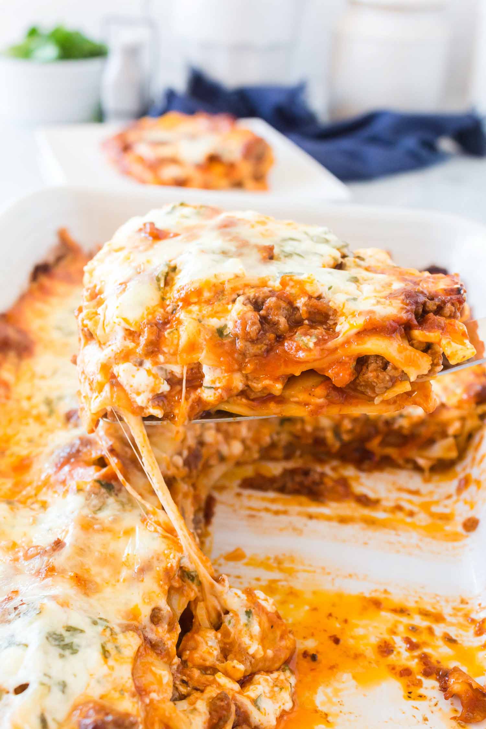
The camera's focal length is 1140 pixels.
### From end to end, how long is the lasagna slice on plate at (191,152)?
approximately 11.6 cm

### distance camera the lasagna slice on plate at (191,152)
approximately 77.2 cm

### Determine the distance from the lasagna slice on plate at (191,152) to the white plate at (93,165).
approximately 7.5 cm

